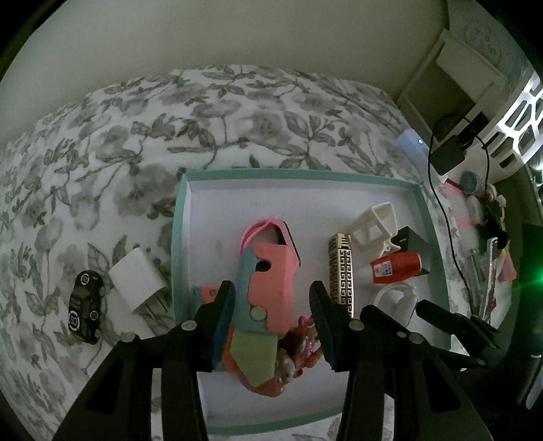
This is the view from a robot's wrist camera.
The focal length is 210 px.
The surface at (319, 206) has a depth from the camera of 22cm.
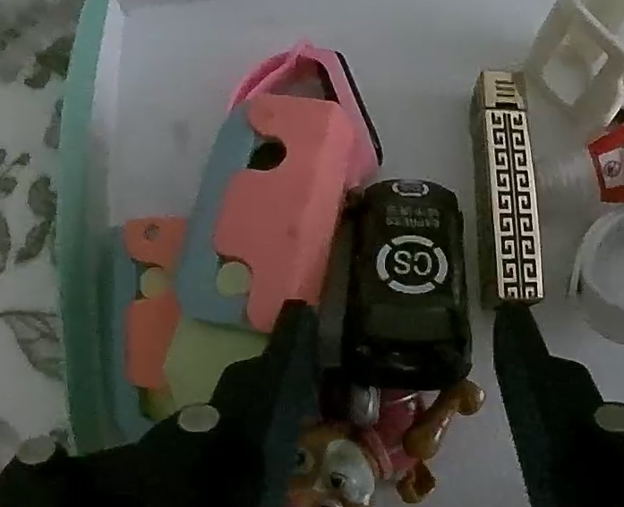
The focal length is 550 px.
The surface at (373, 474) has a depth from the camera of 14cm.
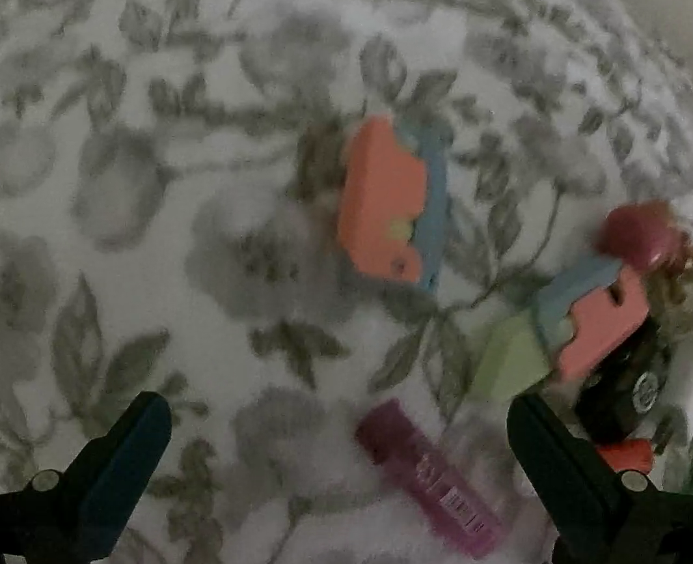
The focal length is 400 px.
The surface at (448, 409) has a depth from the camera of 15cm.
